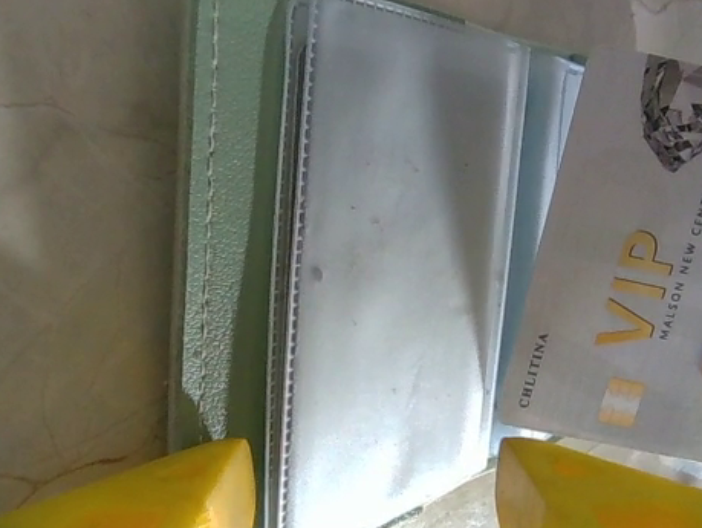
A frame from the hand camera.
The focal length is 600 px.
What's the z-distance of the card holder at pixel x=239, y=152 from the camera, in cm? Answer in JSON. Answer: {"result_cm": 8.7}
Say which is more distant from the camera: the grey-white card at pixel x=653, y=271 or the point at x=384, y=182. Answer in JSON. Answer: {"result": "grey-white card at pixel x=653, y=271"}
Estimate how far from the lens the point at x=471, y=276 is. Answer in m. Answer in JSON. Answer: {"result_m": 0.124}
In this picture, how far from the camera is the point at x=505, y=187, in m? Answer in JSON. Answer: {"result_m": 0.126}
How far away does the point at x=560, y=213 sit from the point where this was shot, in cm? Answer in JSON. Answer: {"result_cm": 12.9}
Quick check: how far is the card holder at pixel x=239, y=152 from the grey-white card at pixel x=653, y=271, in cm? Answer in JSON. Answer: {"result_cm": 9.5}
